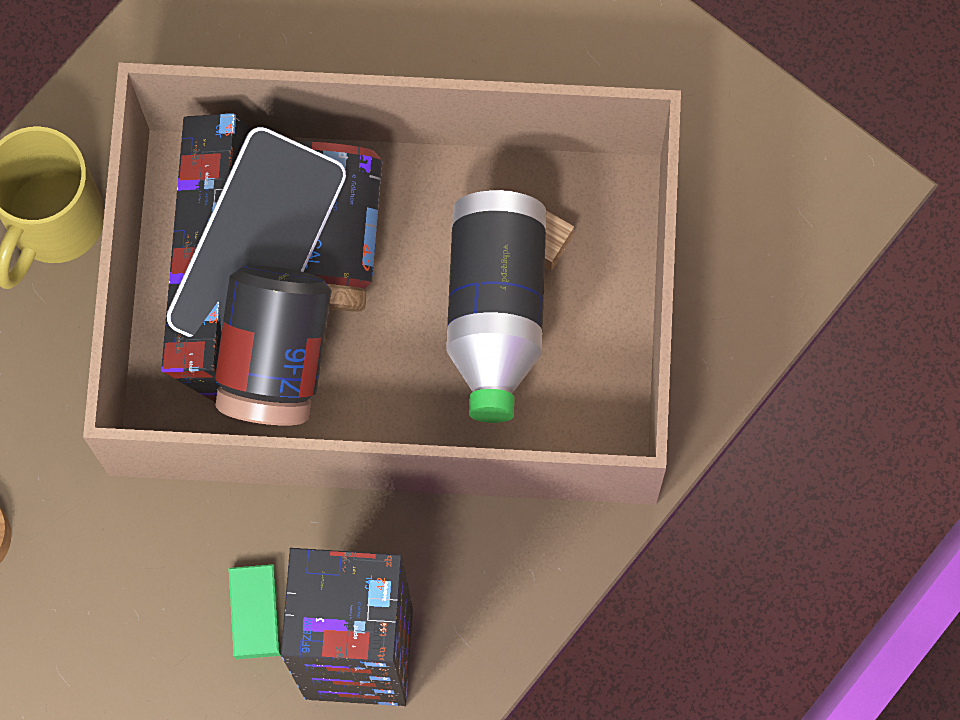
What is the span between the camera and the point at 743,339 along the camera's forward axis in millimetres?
1911

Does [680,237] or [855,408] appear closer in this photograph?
[680,237]

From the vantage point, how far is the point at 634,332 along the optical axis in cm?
191.0

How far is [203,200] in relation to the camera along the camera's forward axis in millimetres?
1837

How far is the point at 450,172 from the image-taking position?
1940 mm

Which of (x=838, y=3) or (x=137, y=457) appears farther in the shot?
(x=838, y=3)

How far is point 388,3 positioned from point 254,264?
0.874 ft

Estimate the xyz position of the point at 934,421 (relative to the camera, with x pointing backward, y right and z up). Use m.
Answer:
(-2.717, 0.454, -0.061)

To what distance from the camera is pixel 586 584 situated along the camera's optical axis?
1.868m

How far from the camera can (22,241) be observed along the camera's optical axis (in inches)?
74.44

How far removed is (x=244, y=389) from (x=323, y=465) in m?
0.090

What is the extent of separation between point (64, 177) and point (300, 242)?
22.0 cm

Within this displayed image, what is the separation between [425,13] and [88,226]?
0.959 ft

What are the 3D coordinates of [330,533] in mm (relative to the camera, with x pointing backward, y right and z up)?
(-1879, -103, -120)

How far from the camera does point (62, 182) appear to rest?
1.940m

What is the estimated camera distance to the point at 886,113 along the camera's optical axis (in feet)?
9.180
